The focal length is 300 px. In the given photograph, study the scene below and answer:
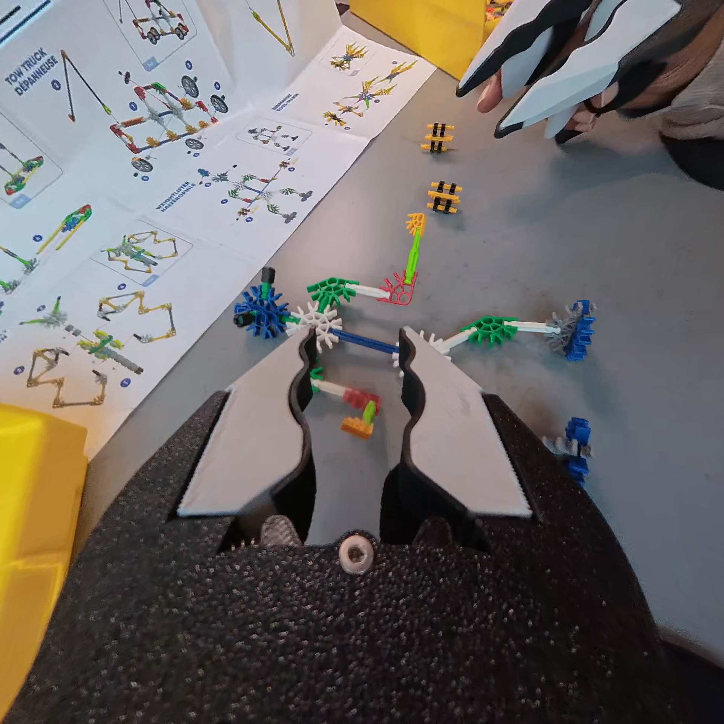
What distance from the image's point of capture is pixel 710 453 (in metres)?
0.176

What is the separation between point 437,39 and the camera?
13.92 inches

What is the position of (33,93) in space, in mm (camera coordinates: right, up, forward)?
(-248, 202, 229)

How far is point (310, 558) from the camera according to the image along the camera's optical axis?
0.052 meters

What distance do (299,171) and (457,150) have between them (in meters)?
0.160

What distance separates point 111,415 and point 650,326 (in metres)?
0.372

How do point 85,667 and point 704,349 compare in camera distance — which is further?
point 704,349

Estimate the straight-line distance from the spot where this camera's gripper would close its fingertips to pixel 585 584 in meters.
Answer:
0.120

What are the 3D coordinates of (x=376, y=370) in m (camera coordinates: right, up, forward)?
(0.010, -0.006, 0.208)

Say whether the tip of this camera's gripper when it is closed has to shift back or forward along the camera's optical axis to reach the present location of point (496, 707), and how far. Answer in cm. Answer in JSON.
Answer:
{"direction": "back", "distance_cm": 11.5}

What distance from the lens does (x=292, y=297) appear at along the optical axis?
23.7 centimetres

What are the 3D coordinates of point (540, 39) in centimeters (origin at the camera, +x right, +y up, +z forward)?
(11.8, 21.4, 20.1)

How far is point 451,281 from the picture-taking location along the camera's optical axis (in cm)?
23.8

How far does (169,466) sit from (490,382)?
0.184 m

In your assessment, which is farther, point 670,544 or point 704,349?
point 704,349

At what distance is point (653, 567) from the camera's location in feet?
0.506

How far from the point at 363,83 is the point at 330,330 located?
35.6 centimetres

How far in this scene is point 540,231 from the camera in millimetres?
256

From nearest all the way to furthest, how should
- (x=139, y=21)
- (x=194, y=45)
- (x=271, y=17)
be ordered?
(x=139, y=21), (x=194, y=45), (x=271, y=17)

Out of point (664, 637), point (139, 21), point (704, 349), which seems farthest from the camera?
point (139, 21)

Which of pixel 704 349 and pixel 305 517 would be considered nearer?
pixel 305 517

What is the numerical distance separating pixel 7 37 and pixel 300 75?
0.892ft

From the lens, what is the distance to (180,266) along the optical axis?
254mm

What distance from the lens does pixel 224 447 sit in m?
0.076

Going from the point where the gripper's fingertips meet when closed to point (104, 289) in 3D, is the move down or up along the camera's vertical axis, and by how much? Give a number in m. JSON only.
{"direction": "up", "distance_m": 0.044}

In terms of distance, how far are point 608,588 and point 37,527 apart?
0.678 ft

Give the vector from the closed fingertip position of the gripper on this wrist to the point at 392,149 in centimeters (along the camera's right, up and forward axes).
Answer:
(3.2, 20.4, 16.0)
